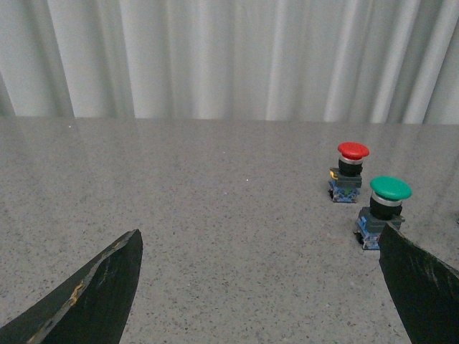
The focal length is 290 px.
From this vantage point, how far off is the green button at 384,209? Answer in inches. Roughly is fine. Tell me briefly. Depth: 11 inches.
Relative to my fingertips, how far to the side is the green button at 384,209? Answer in inches. Roughly is fine. Tell me briefly. Roughly 6 inches right.
If the hand keeps moving straight where it points, how far until the fingertips are level with the red button at 349,171? Answer in inches. Roughly is fine. Tell me briefly. Approx. 10 inches.
